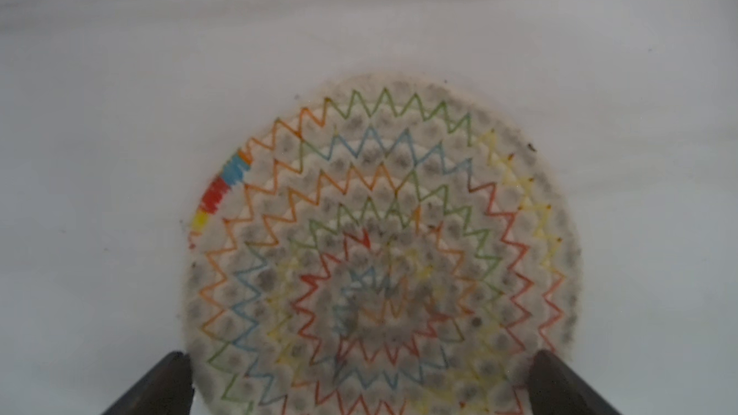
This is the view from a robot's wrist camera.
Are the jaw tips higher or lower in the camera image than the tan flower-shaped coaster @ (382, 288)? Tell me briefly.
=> In the camera image, the jaw tips appear lower than the tan flower-shaped coaster @ (382, 288).
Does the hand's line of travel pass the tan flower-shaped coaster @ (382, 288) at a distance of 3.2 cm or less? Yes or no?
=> Yes
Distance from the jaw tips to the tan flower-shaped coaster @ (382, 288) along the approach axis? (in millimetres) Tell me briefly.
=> The axial distance from the jaws to the tan flower-shaped coaster @ (382, 288) is 8 mm.
